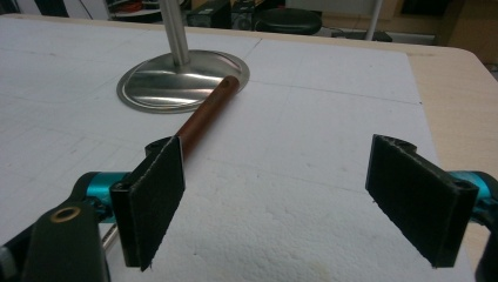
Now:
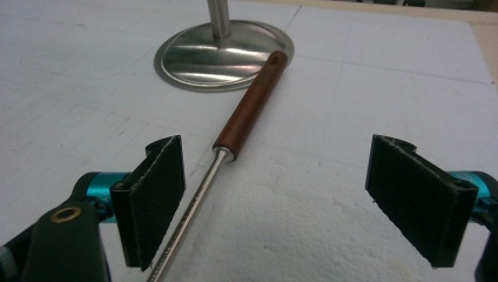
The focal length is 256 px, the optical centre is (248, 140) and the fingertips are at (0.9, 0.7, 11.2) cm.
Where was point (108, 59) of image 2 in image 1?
[73, 85]
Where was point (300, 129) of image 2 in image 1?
[244, 145]
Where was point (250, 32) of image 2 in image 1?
[209, 59]
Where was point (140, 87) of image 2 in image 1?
[99, 110]
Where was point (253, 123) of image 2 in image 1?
[198, 139]
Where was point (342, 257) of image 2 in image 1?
[266, 261]
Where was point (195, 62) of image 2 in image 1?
[154, 87]
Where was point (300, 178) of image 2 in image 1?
[237, 188]
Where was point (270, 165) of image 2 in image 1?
[212, 178]
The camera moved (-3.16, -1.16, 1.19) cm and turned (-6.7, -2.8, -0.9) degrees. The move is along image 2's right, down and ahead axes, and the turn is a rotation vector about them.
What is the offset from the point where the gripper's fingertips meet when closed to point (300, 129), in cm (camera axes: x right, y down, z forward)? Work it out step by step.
Match in image 1: (244, 145)
Lens distortion: small
Without the rotation = (244, 145) rotated by (6.7, 2.8, 0.9) degrees = (257, 115)
Disparity in x = 257 - 300 = -43 px
Pixels from centre = 257 - 248 = 9 px
Depth = (focal length * move right - pixels from centre * move ahead) / disparity = (256 * (-3.16) - 9 * 1.19) / (-43) = (-808.96 - 10.71) / (-43) = -819.67 / (-43) = 19.1 cm
Right of the camera = (x - centre x) * depth / focal length = (300 - 248) * 19.1 / 256 = 3.9 cm
Down from the camera = (y - centre y) * depth / focal length = (129 - 140) * 19.1 / 256 = -0.8 cm
From the fingertips = (right, down, depth) - fingertips = (3.9, -0.8, 19.1) - (0.9, 0.7, 11.2) = (3.0, -1.5, 7.9) cm
Between the fingers? no
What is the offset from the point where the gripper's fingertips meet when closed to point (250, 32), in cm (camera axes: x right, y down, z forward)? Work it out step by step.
Match in image 1: (209, 59)
Lens distortion: small
Without the rotation = (209, 59) rotated by (6.7, 2.8, 0.9) degrees = (222, 25)
Disparity in x = 222 - 250 = -28 px
Pixels from centre = 222 - 248 = -26 px
Depth = (focal length * move right - pixels from centre * move ahead) / disparity = (256 * (-3.16) - (-26) * 1.19) / (-28) = (-808.96 - (-30.94)) / (-28) = -778.02 / (-28) = 27.8 cm
Right of the camera = (x - centre x) * depth / focal length = (250 - 248) * 27.8 / 256 = 0.2 cm
Down from the camera = (y - centre y) * depth / focal length = (32 - 140) * 27.8 / 256 = -11.7 cm
From the fingertips = (right, down, depth) - fingertips = (0.2, -11.7, 27.8) - (0.9, 0.7, 11.2) = (-0.7, -12.4, 16.6) cm
Between the fingers? no
